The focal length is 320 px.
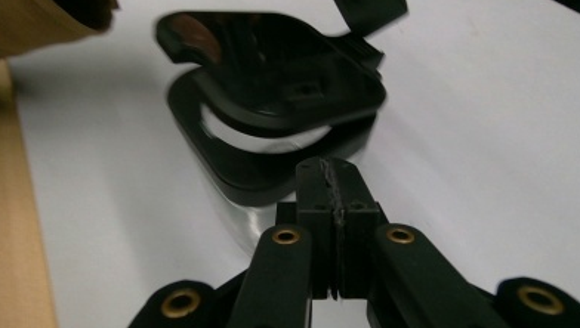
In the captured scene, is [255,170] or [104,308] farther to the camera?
[104,308]

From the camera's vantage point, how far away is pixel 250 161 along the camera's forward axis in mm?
120

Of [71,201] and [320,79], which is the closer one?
[320,79]

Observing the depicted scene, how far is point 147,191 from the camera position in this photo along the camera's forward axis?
198 millimetres

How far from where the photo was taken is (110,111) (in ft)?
0.76

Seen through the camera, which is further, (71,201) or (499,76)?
(499,76)

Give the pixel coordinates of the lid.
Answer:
[280, 73]

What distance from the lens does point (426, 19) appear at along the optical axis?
0.31 metres

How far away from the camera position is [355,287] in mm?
74

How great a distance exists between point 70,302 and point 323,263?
154 millimetres

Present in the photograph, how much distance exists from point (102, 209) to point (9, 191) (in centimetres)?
6.0

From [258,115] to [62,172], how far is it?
0.526ft

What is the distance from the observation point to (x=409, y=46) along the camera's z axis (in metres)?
0.28

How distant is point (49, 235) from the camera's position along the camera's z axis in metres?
0.18

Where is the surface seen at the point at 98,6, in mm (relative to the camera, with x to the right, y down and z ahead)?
(-121, -100, 204)

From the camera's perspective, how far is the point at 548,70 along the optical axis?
0.892 ft

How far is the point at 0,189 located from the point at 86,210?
5.7 centimetres

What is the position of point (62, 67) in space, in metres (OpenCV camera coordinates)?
(-0.180, -0.077, 0.257)
